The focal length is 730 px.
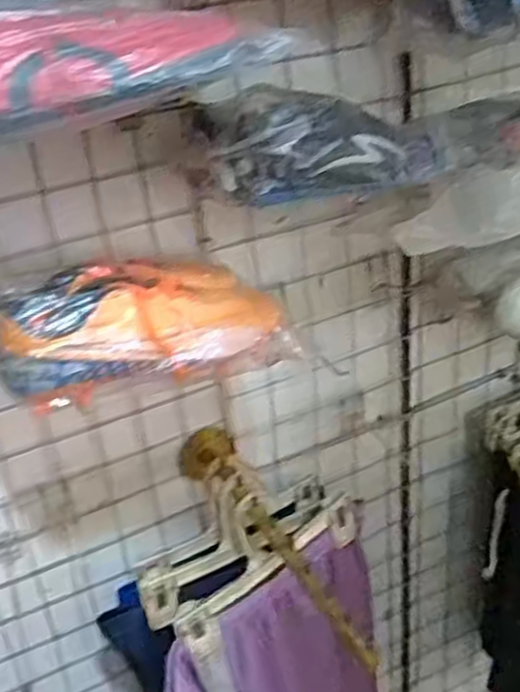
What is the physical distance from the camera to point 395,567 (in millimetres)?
1112

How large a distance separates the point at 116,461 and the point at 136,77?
46.4 centimetres

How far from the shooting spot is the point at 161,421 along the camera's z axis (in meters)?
0.823

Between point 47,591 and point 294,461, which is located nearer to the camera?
point 47,591

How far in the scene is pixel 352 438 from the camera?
969mm

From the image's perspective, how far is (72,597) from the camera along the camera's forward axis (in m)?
0.856

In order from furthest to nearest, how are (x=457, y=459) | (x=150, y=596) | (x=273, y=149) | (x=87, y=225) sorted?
(x=457, y=459), (x=150, y=596), (x=87, y=225), (x=273, y=149)

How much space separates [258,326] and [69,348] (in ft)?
0.524

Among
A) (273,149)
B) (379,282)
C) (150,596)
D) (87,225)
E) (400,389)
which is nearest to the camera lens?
(273,149)

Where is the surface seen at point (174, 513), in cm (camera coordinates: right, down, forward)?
(-10.2, 19.8, 87.8)

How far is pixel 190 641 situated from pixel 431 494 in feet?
1.433

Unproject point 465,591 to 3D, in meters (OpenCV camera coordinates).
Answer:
(0.317, 0.381, 1.191)

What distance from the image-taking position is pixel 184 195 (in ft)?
2.361

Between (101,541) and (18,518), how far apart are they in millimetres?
100

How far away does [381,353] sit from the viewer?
92.5 centimetres

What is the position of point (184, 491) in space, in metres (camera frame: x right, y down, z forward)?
(-0.091, 0.171, 0.875)

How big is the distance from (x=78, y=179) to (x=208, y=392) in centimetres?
29.2

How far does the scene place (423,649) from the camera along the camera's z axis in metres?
1.215

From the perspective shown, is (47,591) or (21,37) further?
(47,591)

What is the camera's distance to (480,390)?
1.045 metres

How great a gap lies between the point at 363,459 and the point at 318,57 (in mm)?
520

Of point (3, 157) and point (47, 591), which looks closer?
point (3, 157)

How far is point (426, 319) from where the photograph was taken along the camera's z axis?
0.932 meters
